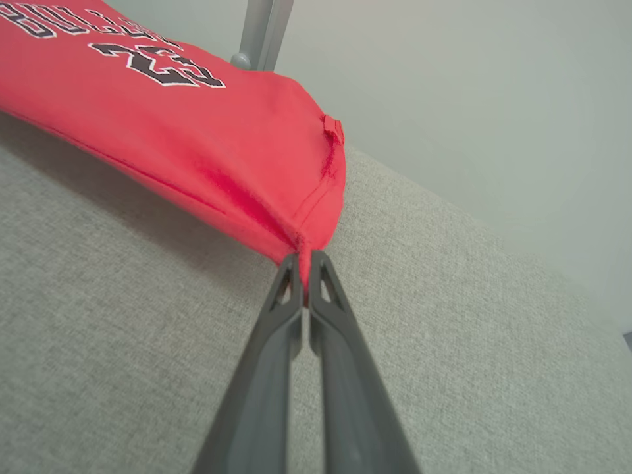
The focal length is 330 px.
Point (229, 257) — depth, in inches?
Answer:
6.9 in
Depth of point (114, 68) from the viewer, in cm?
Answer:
19.5 cm
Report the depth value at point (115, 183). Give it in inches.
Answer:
6.7 in
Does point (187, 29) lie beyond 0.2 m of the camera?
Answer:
yep
